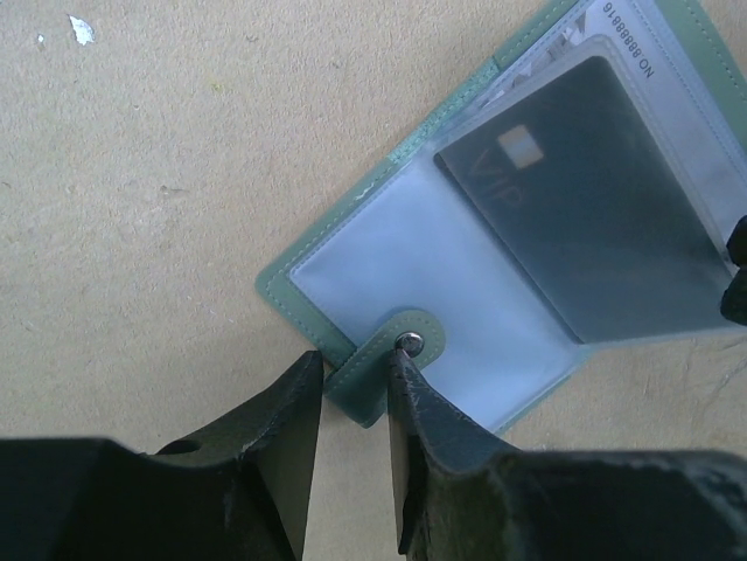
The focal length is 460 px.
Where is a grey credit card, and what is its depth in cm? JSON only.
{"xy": [569, 175], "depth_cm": 12.0}
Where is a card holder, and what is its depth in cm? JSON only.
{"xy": [579, 244], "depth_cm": 13.2}
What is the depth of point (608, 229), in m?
0.12
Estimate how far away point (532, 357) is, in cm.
16.0
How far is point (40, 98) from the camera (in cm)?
12.5
